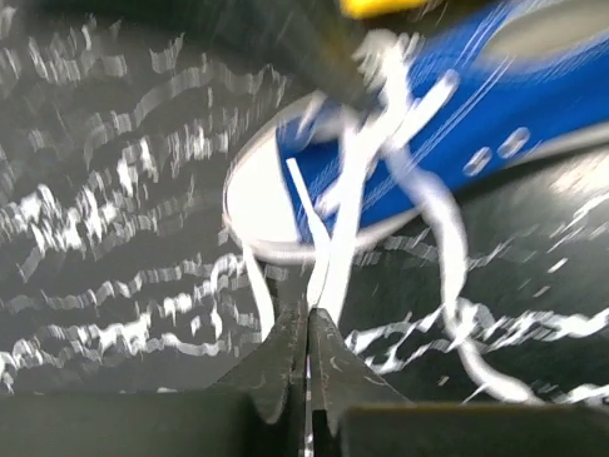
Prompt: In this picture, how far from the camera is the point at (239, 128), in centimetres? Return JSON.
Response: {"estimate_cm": 34.5}

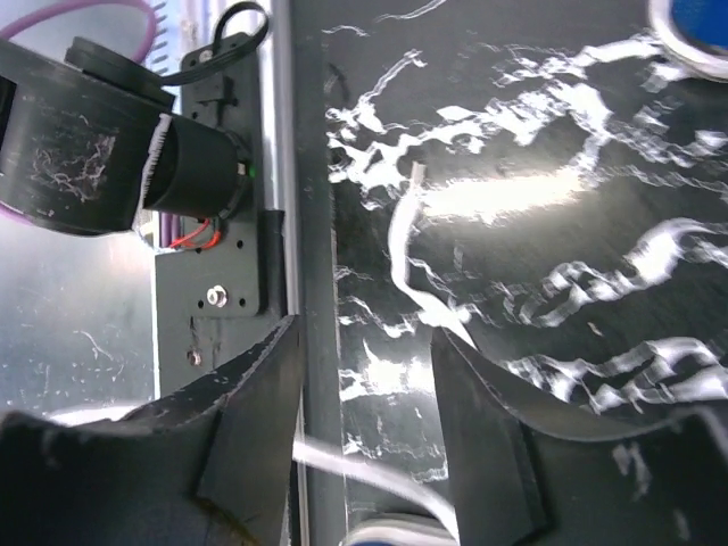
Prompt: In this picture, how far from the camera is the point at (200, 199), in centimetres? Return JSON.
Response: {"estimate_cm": 27.5}

